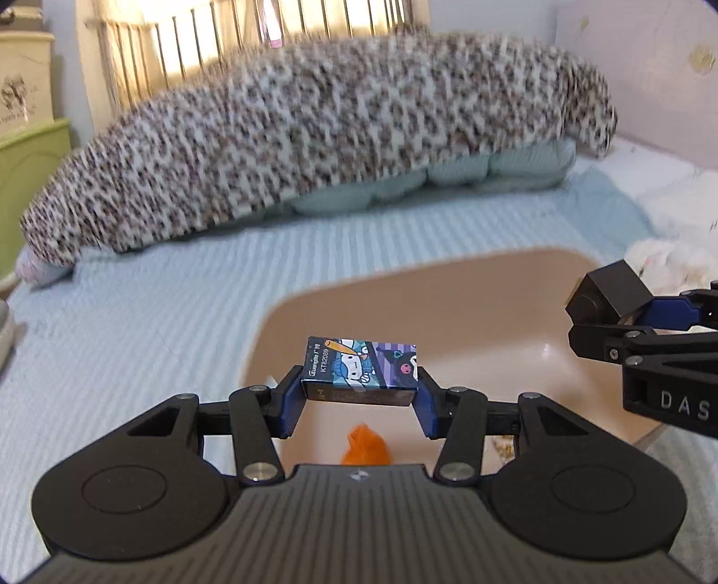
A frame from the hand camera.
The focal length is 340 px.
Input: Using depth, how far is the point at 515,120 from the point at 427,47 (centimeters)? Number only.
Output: 22.7
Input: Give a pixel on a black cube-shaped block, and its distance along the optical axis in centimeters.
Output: 606,292, 13.1 centimeters
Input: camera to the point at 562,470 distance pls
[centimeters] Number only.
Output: 5.3
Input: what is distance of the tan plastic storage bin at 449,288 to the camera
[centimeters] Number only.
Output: 28.5
